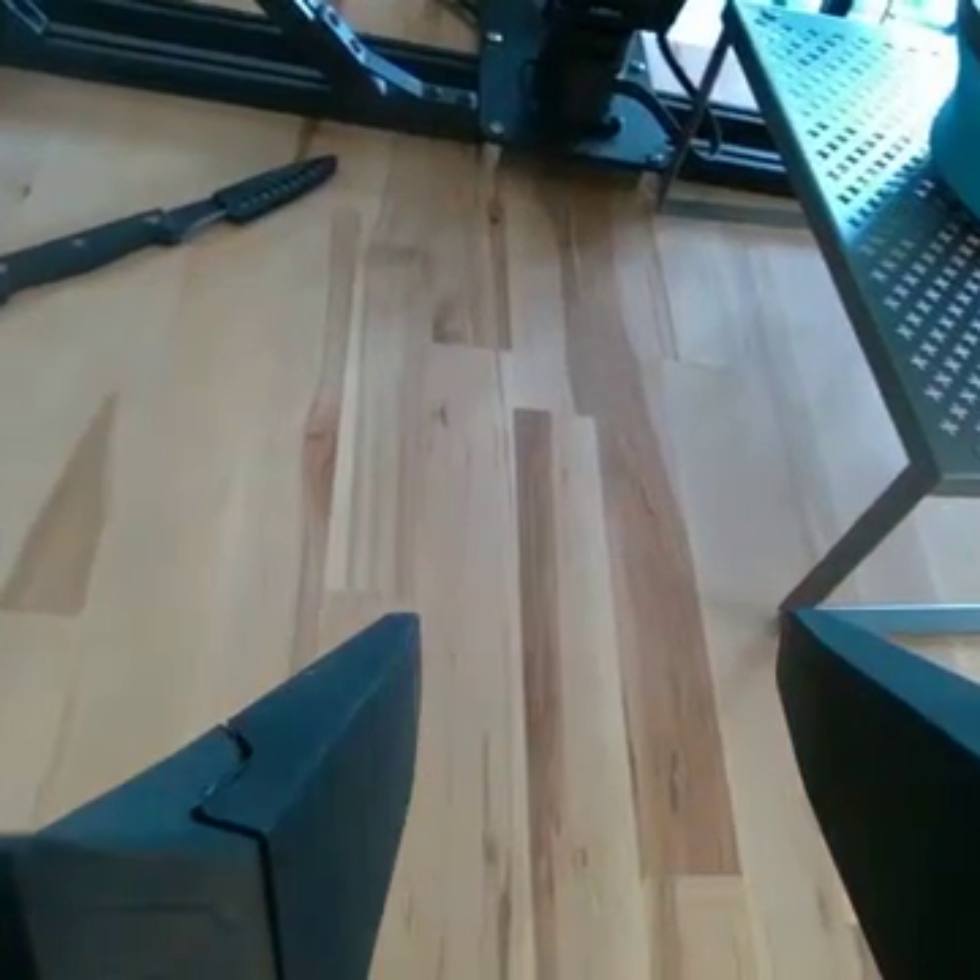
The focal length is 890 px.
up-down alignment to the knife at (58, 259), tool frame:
10 mm up
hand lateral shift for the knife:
250 mm to the left
